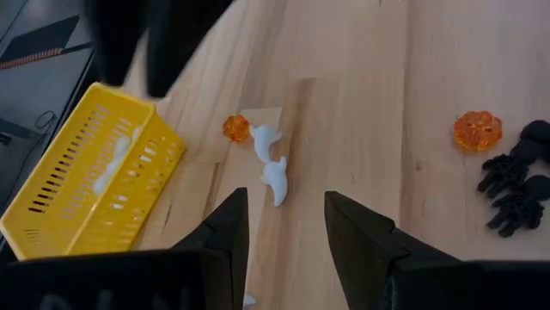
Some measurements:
Along the tool axis, the black trinkets near (516,182) sits beyond the tool tip by 3.1 centimetres.
Moving straight along its axis, the tool tip reaches the level of the white trinkets near (276,179) after 8.2 centimetres.
Compared with the jaws, the white trinkets near (276,179) is off to the left.
